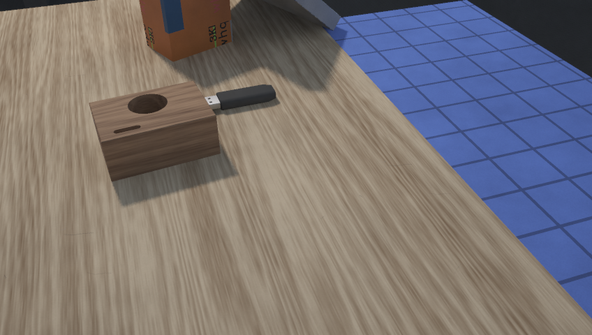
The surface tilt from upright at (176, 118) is 90°.
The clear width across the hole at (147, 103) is 2.5 centimeters.
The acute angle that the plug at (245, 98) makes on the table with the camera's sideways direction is 20°.
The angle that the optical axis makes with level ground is 37°.
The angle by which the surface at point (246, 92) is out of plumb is 89°.
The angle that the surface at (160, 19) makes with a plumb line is 0°.
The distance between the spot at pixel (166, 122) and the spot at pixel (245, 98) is 8.1 centimeters.
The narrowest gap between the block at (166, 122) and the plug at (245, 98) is 0.6 centimeters.
